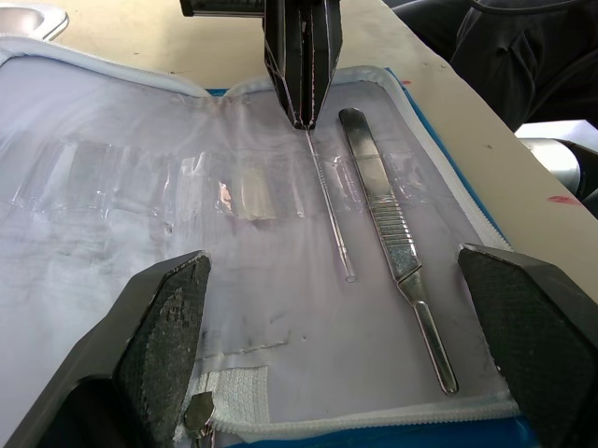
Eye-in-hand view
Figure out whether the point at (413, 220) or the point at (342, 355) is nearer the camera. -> The point at (342, 355), I think.
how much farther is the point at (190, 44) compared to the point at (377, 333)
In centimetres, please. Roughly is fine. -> by 16 cm
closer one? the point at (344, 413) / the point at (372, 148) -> The point at (344, 413), it seems.
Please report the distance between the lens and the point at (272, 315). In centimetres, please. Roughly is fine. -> The depth is 10 cm.
